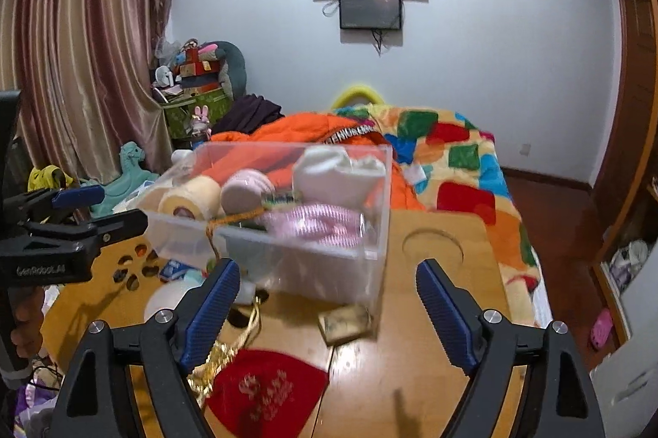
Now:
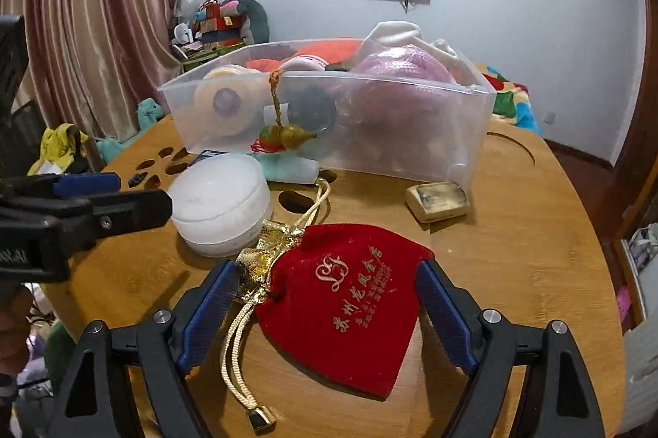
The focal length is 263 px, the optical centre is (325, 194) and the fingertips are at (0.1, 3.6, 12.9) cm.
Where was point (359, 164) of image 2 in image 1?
[286, 289]
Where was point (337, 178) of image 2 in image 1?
[269, 298]
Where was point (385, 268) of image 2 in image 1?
[287, 384]
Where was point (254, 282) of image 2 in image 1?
[204, 383]
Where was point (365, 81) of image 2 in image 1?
[277, 246]
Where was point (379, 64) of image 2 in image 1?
[289, 229]
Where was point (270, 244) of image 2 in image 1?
[214, 358]
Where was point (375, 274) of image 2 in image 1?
[280, 388]
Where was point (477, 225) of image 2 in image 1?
[378, 340]
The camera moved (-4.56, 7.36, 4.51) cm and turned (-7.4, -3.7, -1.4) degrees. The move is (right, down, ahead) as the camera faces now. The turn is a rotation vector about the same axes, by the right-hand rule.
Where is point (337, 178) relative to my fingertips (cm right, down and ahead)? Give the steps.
Match in image 1: (269, 298)
Lens distortion: too large to triangulate
Estimated depth: about 18.3 cm
Right of the camera = (x - centre x) * depth / focal length = (337 - 325) * 18.3 / 263 = 0.8 cm
Down from the camera = (y - centre y) * depth / focal length = (178 - 194) * 18.3 / 263 = -1.1 cm
Offset = (right, down, depth) - fingertips = (0.8, -1.1, 18.3) - (0.1, 3.6, 12.9) = (0.7, -4.7, 5.4) cm
Between the fingers? no
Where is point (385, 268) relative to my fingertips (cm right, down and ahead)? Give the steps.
Match in image 1: (287, 384)
Lens distortion: too large to triangulate
Estimated depth: about 11.3 cm
Right of the camera: about 2.7 cm
Down from the camera: about 3.3 cm
Offset = (right, down, depth) - fingertips = (2.7, 3.3, 11.3) - (0.1, 3.6, 12.9) = (2.6, -0.3, -1.6) cm
Between the fingers? maybe
